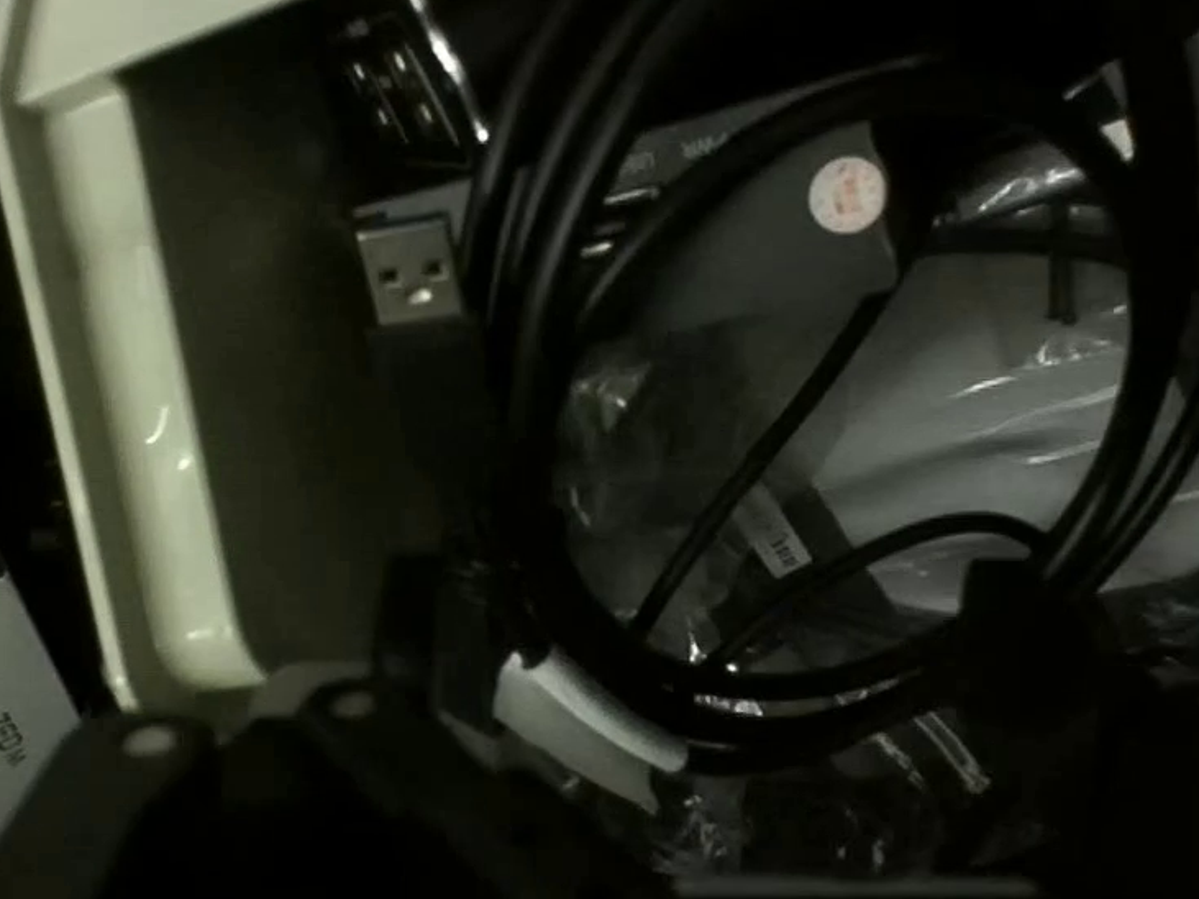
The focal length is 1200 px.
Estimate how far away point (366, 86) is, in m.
0.202
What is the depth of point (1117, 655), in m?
0.133
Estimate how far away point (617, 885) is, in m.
0.086
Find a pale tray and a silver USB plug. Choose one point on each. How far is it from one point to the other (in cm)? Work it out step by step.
Pale tray: pixel (140, 402), depth ≈ 17.6 cm
Silver USB plug: pixel (414, 269), depth ≈ 17.5 cm
Gap in the image plane ≈ 4.4 cm
Depth gap = 17.6 - 17.5 = 0.1 cm
Straight-line distance = sqrt(gap in the image plane^2 + depth gap^2) = sqrt(4.4^2 + 0.1^2) = 4.4 cm
